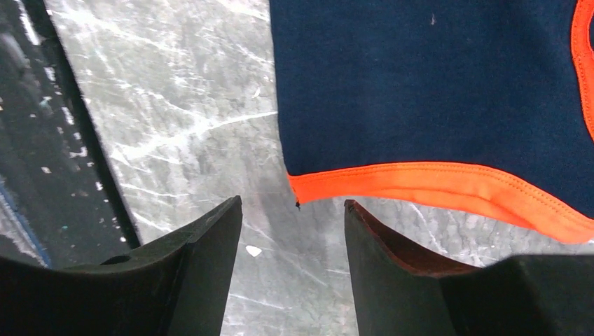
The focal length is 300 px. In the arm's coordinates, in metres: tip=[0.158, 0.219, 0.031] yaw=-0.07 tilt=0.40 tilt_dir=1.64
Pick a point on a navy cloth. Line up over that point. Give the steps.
Navy cloth: at (429, 80)
Where the gripper would land: (293, 187)
Error right in the image ≈ 0.061 m
Error up in the image ≈ 0.057 m
Image right, in the arm's axes = (cos(yaw), sin(yaw)) = (cos(-0.07), sin(-0.07)) = (0.998, -0.070)
Image up, in the arm's axes = (-sin(yaw), cos(yaw)) = (0.070, 0.998)
Move = error right × image right + error up × image up = 0.061 × (0.998, -0.070) + 0.057 × (0.070, 0.998) = (0.065, 0.053) m
New position = tip + move = (0.158, 0.219) + (0.065, 0.053) = (0.223, 0.272) m
Distance to move = √(0.065² + 0.053²) = 0.084 m
Lined up before the move (within 0.02 m)? 0.084 ≥ 0.02, so no
